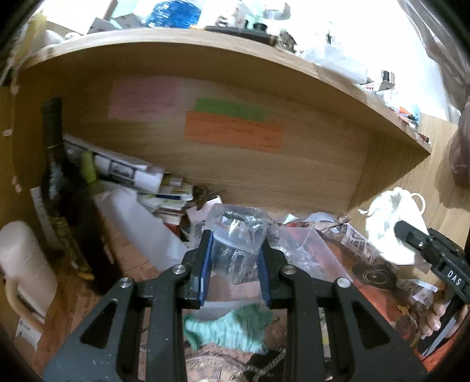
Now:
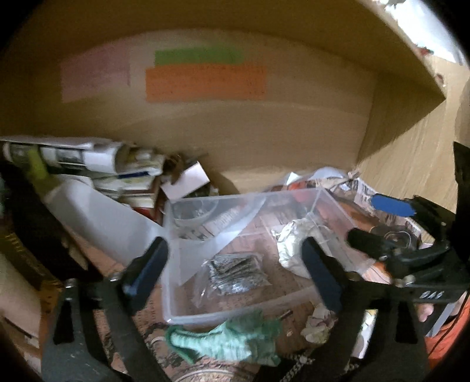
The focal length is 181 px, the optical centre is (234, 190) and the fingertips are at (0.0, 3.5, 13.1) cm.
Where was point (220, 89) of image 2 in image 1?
[244, 140]
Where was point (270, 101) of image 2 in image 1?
[282, 154]
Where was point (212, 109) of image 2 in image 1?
[236, 155]
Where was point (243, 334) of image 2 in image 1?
[245, 319]
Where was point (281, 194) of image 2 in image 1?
[279, 230]
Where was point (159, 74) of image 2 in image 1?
[198, 118]
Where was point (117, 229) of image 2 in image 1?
[147, 236]
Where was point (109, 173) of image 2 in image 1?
[150, 192]
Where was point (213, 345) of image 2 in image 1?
[220, 328]
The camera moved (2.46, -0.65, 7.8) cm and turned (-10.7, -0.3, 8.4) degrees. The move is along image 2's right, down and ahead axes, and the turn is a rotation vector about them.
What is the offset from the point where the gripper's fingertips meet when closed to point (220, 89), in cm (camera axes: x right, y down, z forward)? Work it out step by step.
Same point in image 1: (244, 140)
Lens distortion: too large to triangulate
Depth by eye: about 26.9 cm
Right of the camera: about -2.5 cm
Down from the camera: about -16.8 cm
From the fingertips = (right, down, depth) - fingertips = (-2.5, -16.8, 26.9) - (0.0, 3.5, 13.1) = (-2.5, -20.3, 13.8) cm
Between the fingers? no
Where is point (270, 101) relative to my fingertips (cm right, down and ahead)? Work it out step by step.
Same point in image 1: (282, 154)
Lens distortion: too large to triangulate
Depth by eye: about 30.0 cm
Right of the camera: about 6.5 cm
Down from the camera: about -16.3 cm
From the fingertips = (right, down, depth) - fingertips = (6.5, -16.3, 30.0) - (0.0, 3.5, 13.1) = (6.5, -19.8, 16.9) cm
Between the fingers? no
